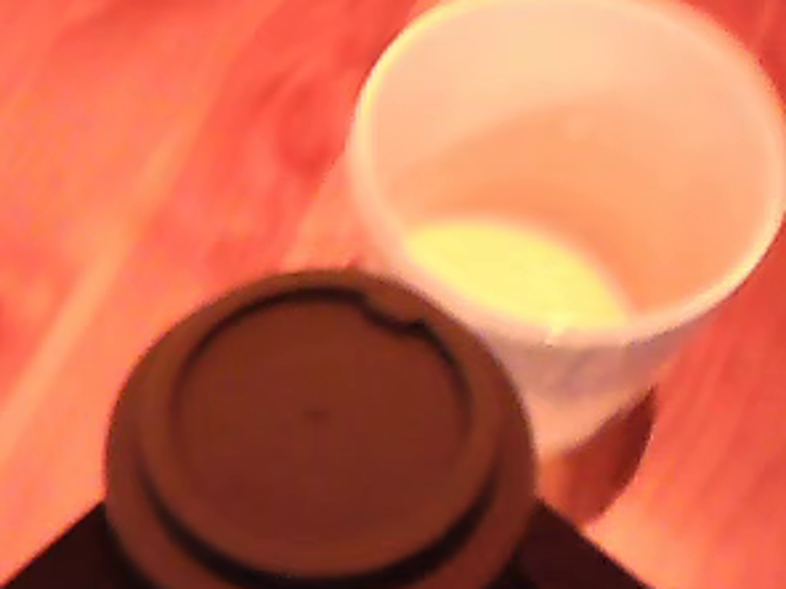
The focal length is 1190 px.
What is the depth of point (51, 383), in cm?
29.5
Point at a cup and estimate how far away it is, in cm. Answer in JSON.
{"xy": [569, 152], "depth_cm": 28.7}
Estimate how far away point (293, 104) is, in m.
0.335
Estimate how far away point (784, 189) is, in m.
0.220
